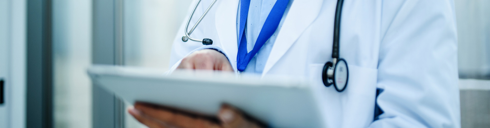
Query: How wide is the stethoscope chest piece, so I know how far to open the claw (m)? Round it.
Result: 0.04
